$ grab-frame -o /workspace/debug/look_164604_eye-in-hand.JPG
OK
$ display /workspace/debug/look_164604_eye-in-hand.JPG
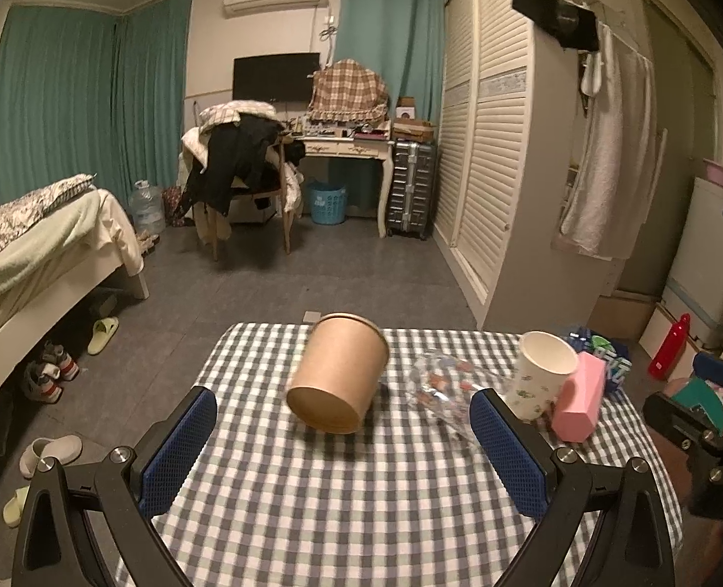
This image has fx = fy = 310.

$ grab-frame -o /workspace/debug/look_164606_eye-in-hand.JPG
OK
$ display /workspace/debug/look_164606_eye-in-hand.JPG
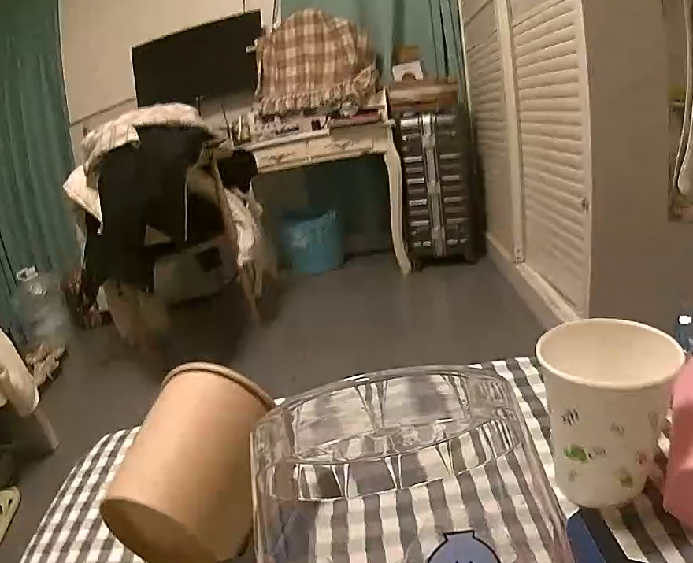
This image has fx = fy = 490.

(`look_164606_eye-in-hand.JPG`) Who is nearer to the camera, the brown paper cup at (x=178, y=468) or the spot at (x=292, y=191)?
The brown paper cup at (x=178, y=468)
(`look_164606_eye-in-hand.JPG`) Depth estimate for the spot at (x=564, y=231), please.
About 136.2 centimetres
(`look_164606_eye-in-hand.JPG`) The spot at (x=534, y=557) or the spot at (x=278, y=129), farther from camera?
The spot at (x=278, y=129)
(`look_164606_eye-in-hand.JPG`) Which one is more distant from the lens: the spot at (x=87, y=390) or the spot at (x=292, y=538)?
The spot at (x=87, y=390)
